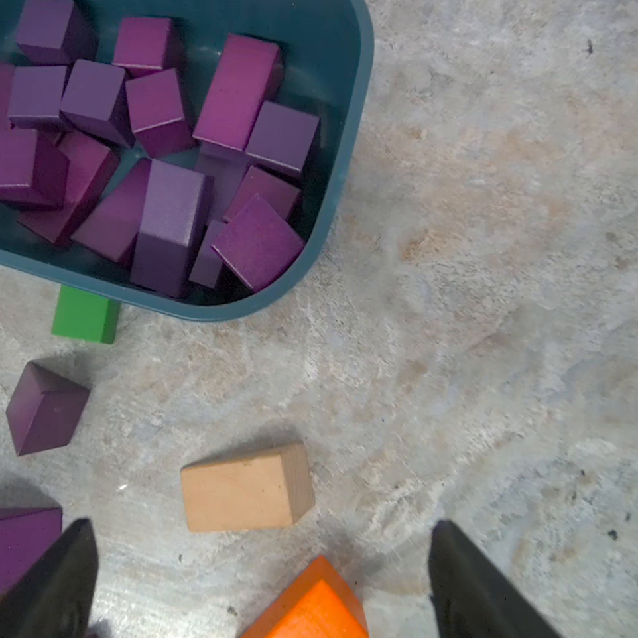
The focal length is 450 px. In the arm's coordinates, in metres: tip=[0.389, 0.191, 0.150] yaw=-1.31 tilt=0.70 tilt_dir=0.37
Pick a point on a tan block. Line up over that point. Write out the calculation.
Tan block: at (245, 493)
Going straight down, the gripper lands at: (298, 468)
Offset right in the image ≈ -0.024 m
Offset up in the image ≈ -0.010 m
Image right, in the arm's axes = (cos(yaw), sin(yaw)) = (cos(-1.31), sin(-1.31)) = (0.258, -0.966)
Image up, in the arm's axes = (-sin(yaw), cos(yaw)) = (0.966, 0.258)
Move = offset right × image right + offset up × image up = -0.024 × (0.258, -0.966) + (-0.010) × (0.966, 0.258) = (-0.016, 0.021) m
Goal = tip + move = (0.389, 0.191) + (-0.016, 0.021) = (0.373, 0.212) m
Distance to move = √((-0.016)² + 0.021²) = 0.026 m
Already lined up (within 0.02 m)? 0.026 ≥ 0.02, so no
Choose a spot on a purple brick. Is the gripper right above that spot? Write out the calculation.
Purple brick: at (56, 36)
Going straight down, the gripper lands at: (298, 468)
Offset right in the image ≈ -0.126 m
Offset up in the image ≈ 0.204 m
Image right, in the arm's axes = (cos(yaw), sin(yaw)) = (cos(-1.31), sin(-1.31)) = (0.258, -0.966)
Image up, in the arm's axes = (-sin(yaw), cos(yaw)) = (0.966, 0.258)
Move = offset right × image right + offset up × image up = -0.126 × (0.258, -0.966) + 0.204 × (0.966, 0.258) = (0.165, 0.174) m
Goal = tip + move = (0.389, 0.191) + (0.165, 0.174) = (0.554, 0.365) m
Distance to move = √(0.165² + 0.174²) = 0.240 m
Lined up (within 0.02 m)? 0.240 ≥ 0.02, so no
